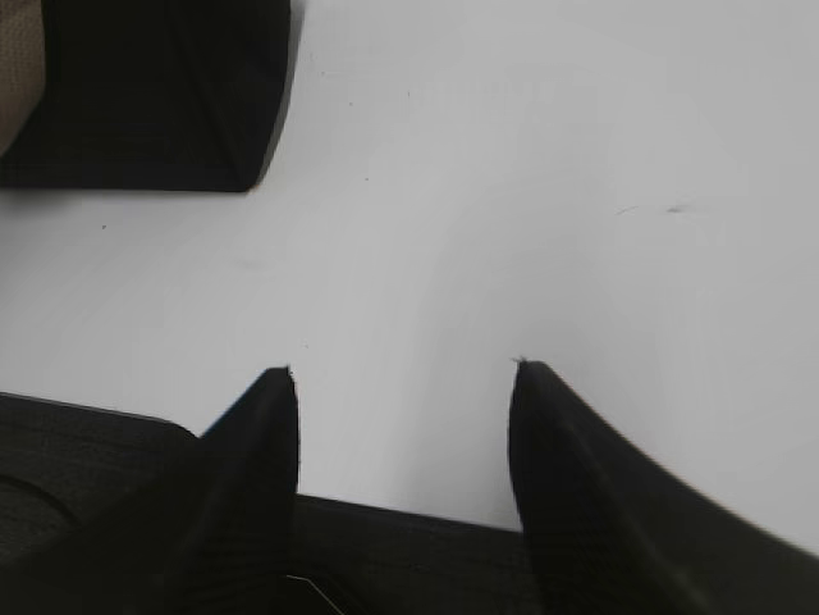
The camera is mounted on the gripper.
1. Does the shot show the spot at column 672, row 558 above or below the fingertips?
Below
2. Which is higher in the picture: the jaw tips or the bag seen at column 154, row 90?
The bag seen at column 154, row 90
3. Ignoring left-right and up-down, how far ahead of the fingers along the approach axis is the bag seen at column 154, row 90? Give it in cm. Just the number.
21.5
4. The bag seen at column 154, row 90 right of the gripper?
Nope
